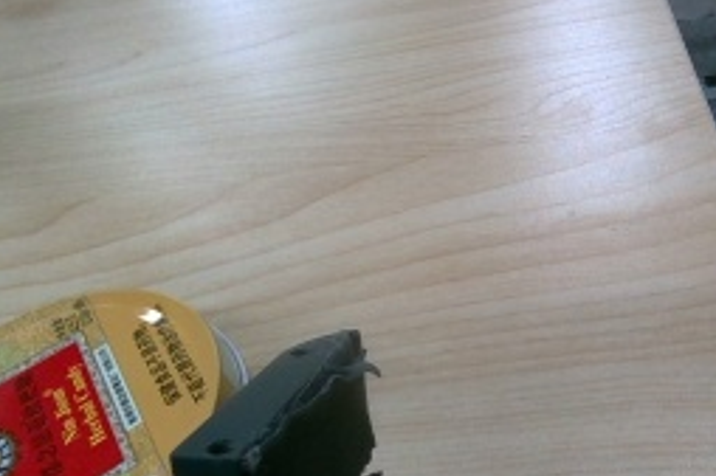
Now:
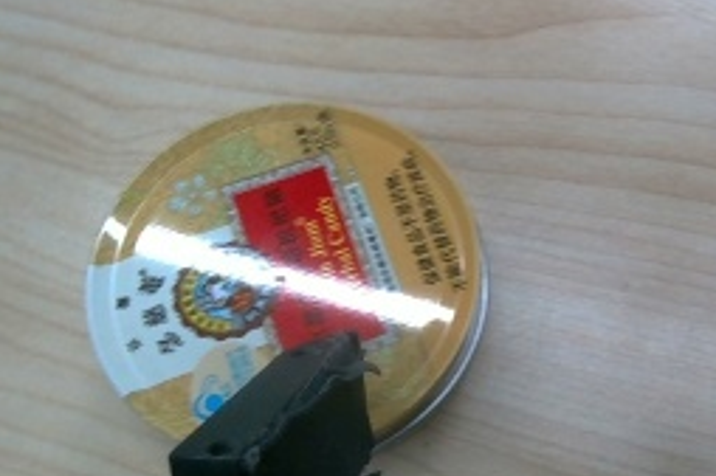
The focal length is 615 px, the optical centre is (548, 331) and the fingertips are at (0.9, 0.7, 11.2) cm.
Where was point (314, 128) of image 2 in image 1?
[69, 316]
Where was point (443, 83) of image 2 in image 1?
[232, 266]
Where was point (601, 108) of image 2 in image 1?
[375, 238]
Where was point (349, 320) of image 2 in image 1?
[87, 460]
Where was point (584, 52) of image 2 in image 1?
[355, 204]
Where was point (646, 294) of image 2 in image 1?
[440, 368]
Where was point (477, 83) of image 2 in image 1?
[262, 256]
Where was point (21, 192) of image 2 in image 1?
out of view
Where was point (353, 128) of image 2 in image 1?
[106, 304]
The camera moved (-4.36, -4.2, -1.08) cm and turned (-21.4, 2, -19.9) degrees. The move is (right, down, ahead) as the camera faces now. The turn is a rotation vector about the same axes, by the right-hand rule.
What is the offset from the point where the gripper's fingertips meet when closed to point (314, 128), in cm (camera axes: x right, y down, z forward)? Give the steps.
Match in image 1: (69, 316)
Lens distortion: small
Corrected for the turn = (69, 316) rotated by (21.4, -2, 19.9) degrees = (44, -133)
Disparity in x = 44 − 314 = -270 px
Pixels from centre = 44 − 548 = -504 px
Depth = (focal length × move right − pixels from centre × move ahead) ÷ disparity = (615 × (-4.36) − (-504) × (-1.08)) ÷ (-270) = (-2681.4 − 544.32) ÷ (-270) = -3225.72 ÷ (-270) = 11.9 cm
Right of the camera = (x − centre x) × depth ÷ focal length = (314 − 548) × 11.9 ÷ 615 = -4.5 cm
Down from the camera = (y − centre y) × depth ÷ focal length = (128 − 331) × 11.9 ÷ 615 = -3.9 cm
Offset = (right, down, depth) − fingertips = (-4.5, -3.9, 11.9) − (0.9, 0.7, 11.2) = (-5.4, -4.6, 0.7) cm
Would closing now pinch that exact spot? no
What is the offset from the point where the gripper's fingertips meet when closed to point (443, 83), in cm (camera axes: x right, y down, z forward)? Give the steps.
Match in image 1: (232, 266)
Lens distortion: small
Corrected for the turn = (232, 266) rotated by (21.4, -2, 19.9) degrees = (244, -123)
Disparity in y = -123 − 83 = -206 px
Pixels from centre = -123 − 331 = -454 px
Depth = (focal length × move down − pixels from centre × move ahead) ÷ disparity = (615 × (-4.2) − (-454) × (-1.08)) ÷ (-206) = (-2583 − 490.32) ÷ (-206) = -3073.32 ÷ (-206) = 14.9 cm
Right of the camera = (x − centre x) × depth ÷ focal length = (443 − 548) × 14.9 ÷ 615 = -2.5 cm
Down from the camera = (y − centre y) × depth ÷ focal length = (83 − 331) × 14.9 ÷ 615 = -6.0 cm
Offset = (right, down, depth) − fingertips = (-2.5, -6.0, 14.9) − (0.9, 0.7, 11.2) = (-3.4, -6.7, 3.7) cm
Would closing now pinch that exact spot? no
